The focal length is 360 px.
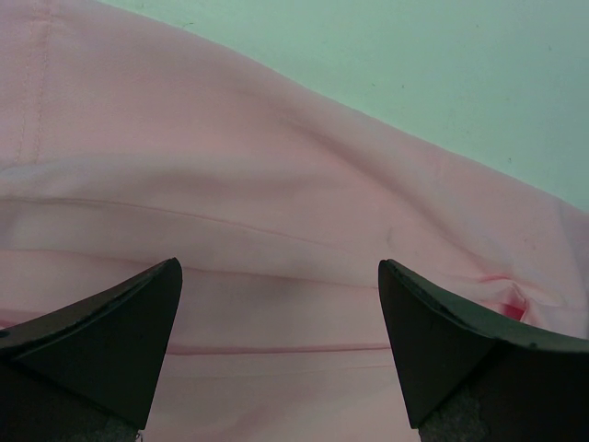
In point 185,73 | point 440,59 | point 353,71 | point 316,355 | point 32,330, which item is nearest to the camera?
point 32,330

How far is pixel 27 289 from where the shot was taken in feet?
0.54

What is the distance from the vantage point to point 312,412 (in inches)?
8.71

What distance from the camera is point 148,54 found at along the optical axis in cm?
19.3

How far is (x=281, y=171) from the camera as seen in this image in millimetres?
220

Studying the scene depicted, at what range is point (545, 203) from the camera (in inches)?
12.78

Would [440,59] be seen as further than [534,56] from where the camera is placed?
No

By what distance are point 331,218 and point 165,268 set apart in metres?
0.13

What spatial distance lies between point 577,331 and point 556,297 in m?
0.04

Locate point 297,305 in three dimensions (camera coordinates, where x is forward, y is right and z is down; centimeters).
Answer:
(22.1, 0.3, 4.9)

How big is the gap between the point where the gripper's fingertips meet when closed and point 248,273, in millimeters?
64

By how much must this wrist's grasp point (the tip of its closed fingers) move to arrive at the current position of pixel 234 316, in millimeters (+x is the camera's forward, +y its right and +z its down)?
(55, -28, 34)

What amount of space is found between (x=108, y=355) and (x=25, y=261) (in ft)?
0.36

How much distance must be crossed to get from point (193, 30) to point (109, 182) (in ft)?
0.32

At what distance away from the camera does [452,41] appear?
0.942 ft

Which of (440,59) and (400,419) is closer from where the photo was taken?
(400,419)

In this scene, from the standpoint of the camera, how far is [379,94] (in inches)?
10.01

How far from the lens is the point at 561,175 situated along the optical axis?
0.34m

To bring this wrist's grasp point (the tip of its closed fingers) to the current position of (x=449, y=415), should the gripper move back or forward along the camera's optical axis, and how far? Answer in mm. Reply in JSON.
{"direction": "back", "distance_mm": 66}

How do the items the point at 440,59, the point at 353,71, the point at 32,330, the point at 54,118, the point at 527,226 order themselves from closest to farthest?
the point at 32,330, the point at 54,118, the point at 353,71, the point at 440,59, the point at 527,226

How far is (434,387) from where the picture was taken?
0.302 feet

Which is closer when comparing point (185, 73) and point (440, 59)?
point (185, 73)

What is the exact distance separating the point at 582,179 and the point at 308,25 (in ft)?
1.02

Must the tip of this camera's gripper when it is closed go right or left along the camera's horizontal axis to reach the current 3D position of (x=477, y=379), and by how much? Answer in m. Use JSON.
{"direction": "right", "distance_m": 0.041}

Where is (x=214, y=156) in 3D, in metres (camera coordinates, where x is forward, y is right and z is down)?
(0.204, -0.044, -0.039)

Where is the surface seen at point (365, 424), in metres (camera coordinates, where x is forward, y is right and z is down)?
(0.237, 0.048, 0.132)

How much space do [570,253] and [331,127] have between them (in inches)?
10.75
